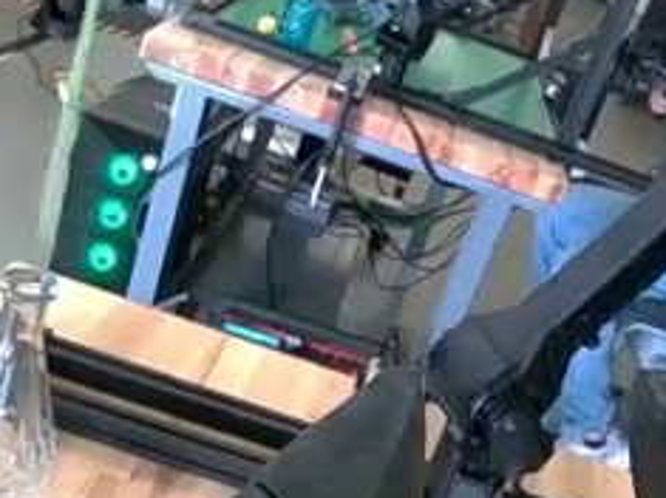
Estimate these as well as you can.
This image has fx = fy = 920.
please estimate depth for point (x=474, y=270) 68.3 in
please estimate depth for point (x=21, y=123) 128.9 in
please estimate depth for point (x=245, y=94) 65.6 in
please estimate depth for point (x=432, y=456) 26.1 in
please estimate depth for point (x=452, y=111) 69.3 in
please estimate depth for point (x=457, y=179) 65.1 in
